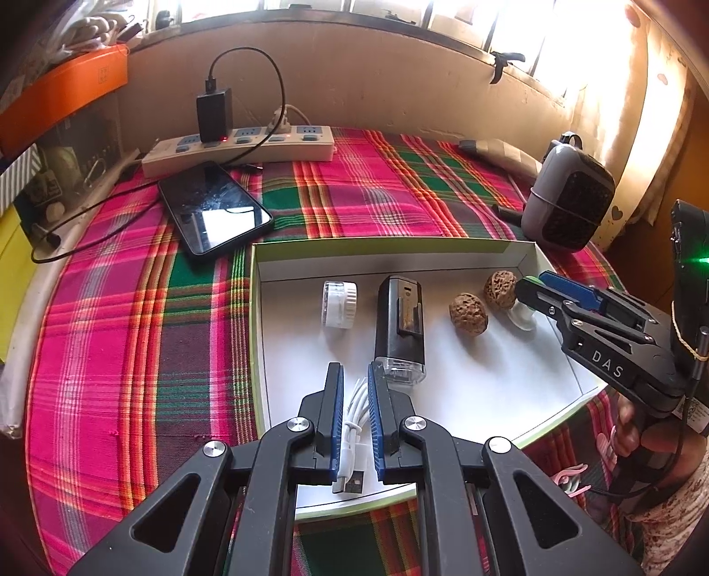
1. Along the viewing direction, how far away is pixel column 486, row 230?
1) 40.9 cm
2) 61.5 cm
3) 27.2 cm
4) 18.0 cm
3
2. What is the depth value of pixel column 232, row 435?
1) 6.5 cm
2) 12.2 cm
2
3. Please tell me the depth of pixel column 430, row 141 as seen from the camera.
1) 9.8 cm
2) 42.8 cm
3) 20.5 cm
2
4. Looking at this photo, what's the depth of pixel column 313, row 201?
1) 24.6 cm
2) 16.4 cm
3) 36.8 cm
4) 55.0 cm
1
